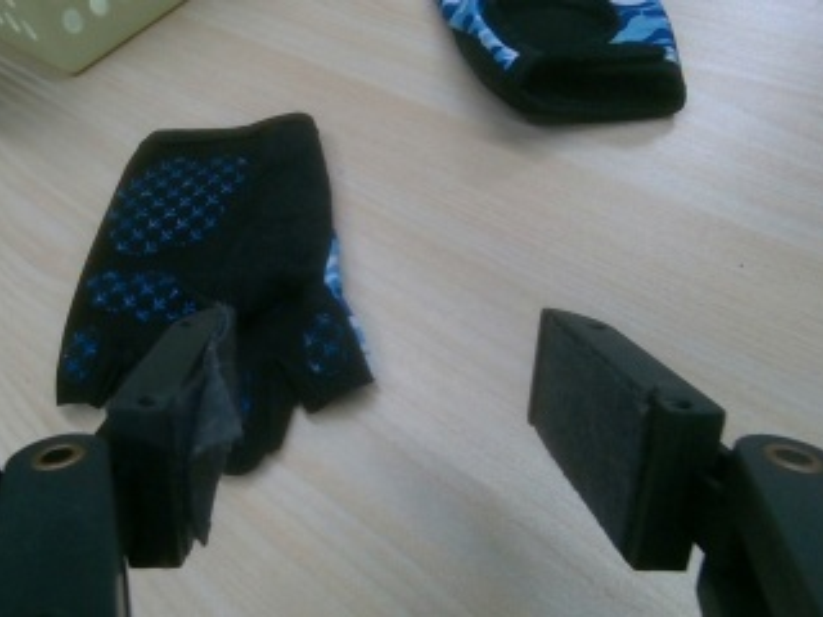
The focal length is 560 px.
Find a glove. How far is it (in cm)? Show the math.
Location: (574, 57)
Edge pixels: (466, 60), (677, 60)
Apparent span = 677 - 466 = 211 px
Real span ~ 7.1 cm
Distance = focal length * real span / apparent span = 560 * 7.1 / 211 = 18.8 cm
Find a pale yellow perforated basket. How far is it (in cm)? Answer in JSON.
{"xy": [68, 32], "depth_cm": 24.7}
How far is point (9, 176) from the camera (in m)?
0.230
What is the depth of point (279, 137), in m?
0.203
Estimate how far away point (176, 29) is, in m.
0.275
